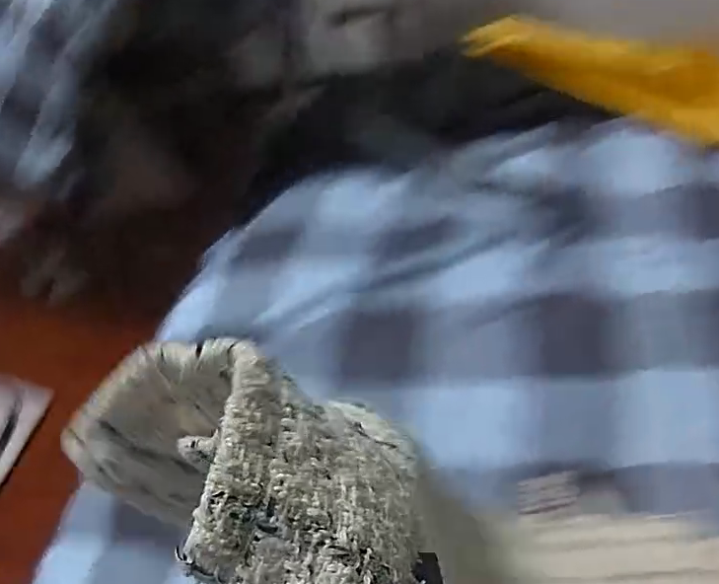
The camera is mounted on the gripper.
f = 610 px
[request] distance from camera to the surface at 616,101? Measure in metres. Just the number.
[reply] 0.621
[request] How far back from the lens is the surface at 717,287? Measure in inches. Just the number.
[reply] 17.6
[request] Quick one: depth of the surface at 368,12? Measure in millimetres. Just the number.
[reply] 1583
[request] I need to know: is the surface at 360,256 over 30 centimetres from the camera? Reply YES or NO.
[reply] YES
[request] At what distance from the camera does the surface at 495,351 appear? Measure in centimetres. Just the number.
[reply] 46.0
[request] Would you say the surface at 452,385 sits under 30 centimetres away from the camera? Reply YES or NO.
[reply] NO
